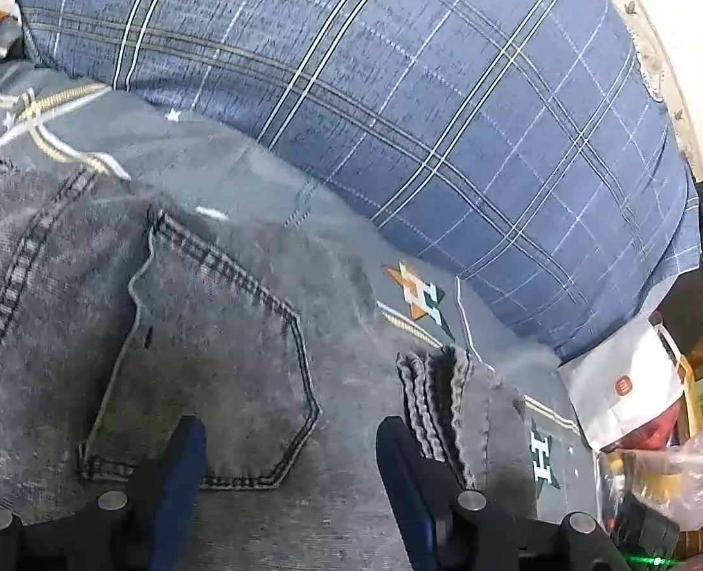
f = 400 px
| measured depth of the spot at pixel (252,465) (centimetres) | 17.6 |
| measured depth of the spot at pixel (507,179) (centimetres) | 43.6 |
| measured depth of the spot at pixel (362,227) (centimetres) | 41.4 |
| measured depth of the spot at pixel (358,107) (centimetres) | 35.1 |
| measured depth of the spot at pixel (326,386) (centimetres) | 23.7 |
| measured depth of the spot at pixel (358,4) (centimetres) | 29.1 |
